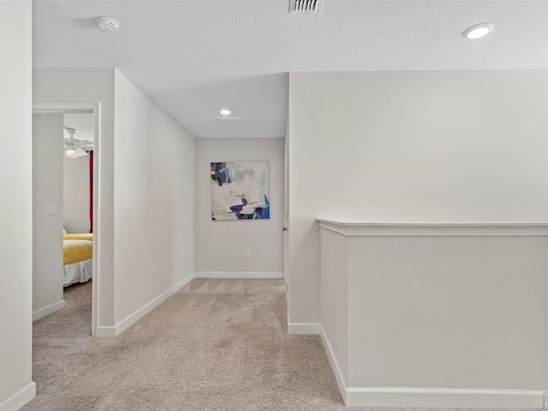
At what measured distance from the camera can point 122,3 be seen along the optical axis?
6.91 ft

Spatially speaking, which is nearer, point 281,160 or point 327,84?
point 327,84

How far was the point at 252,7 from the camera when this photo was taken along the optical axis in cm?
214

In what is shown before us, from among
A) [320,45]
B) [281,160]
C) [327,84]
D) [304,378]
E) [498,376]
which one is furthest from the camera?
[281,160]

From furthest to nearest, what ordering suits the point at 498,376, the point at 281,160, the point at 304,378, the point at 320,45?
the point at 281,160
the point at 320,45
the point at 304,378
the point at 498,376

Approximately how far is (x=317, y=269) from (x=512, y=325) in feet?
4.91

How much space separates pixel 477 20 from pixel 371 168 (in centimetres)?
126

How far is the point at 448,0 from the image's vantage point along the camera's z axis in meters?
2.10

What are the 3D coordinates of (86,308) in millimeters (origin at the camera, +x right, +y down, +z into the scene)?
(-2021, 1107, 3860)

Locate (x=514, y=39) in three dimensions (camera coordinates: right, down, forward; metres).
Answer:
(1.69, -1.17, 2.52)

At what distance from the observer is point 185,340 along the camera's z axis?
9.38ft

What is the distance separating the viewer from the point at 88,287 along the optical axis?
16.4 feet

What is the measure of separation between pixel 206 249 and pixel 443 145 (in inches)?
154

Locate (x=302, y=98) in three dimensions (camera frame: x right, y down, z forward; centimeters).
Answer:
(25, -92, 309)

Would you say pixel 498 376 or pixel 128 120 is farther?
pixel 128 120

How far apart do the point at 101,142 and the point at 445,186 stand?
9.59ft

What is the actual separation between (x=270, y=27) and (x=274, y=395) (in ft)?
7.41

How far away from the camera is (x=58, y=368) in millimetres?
2352

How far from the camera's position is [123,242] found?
124 inches

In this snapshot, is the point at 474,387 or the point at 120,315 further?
the point at 120,315

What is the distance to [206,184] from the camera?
228 inches

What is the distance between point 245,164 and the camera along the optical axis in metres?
5.75

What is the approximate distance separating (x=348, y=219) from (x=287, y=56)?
1412 mm
